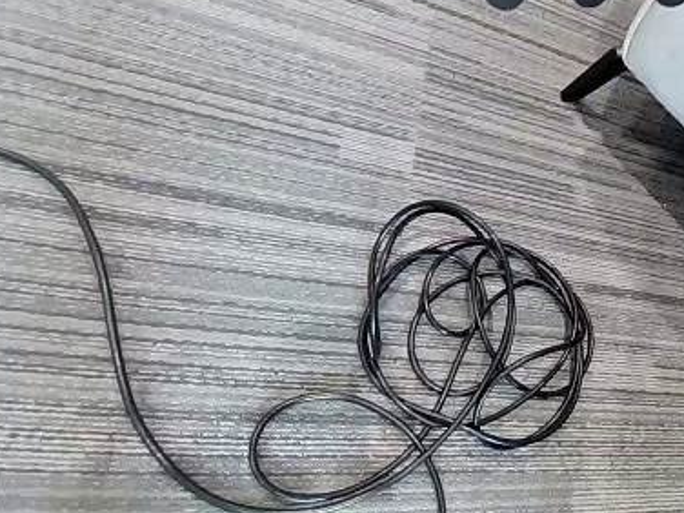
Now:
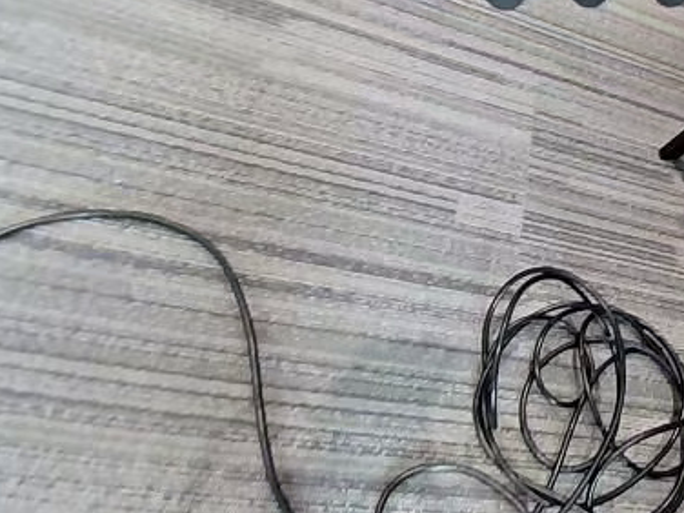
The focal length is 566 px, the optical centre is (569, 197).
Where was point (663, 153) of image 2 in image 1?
[564, 95]
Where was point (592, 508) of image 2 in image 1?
[479, 427]
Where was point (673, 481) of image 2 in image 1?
[561, 399]
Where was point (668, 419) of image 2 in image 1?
[559, 344]
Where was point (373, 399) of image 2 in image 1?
[247, 333]
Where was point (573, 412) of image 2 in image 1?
[463, 340]
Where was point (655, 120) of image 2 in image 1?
[558, 63]
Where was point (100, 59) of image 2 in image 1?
out of view
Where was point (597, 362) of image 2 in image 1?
[489, 294]
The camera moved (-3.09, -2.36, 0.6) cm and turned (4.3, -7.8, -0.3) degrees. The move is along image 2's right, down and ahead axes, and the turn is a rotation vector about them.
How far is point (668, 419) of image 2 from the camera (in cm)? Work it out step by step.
In image 1: (559, 344)
Lens distortion: small
With the camera's turn undone = (559, 344) rotated by (-4.3, 7.8, 0.3) degrees = (636, 392)
Parallax in x = 636 - 668 = -32 px
Pixels from centre = 636 - 569 = 67 px
Depth = (focal length * move right - pixels from centre * move ahead) / parallax = (566 * (-3.09) - 67 * 0.6) / (-32) = (-1748.94 - 40.2) / (-32) = -1789.14 / (-32) = 55.9 cm
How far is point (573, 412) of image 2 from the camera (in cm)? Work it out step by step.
In image 1: (463, 340)
Lens distortion: small
With the camera's turn undone = (463, 340) rotated by (-4.3, 7.8, 0.3) degrees = (539, 383)
Parallax in x = 539 - 573 = -34 px
Pixels from centre = 539 - 569 = -30 px
Depth = (focal length * move right - pixels from centre * move ahead) / parallax = (566 * (-3.09) - (-30) * 0.6) / (-34) = (-1748.94 - (-18)) / (-34) = -1730.94 / (-34) = 50.9 cm
